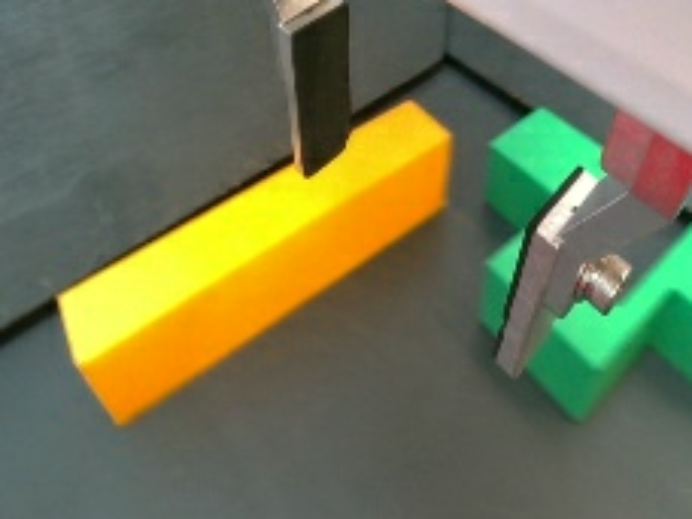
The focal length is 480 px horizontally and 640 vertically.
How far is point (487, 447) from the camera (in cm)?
20.6
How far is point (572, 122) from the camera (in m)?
0.31
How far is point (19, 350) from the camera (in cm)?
24.4
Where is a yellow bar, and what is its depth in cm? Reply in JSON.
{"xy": [159, 317], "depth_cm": 20.3}
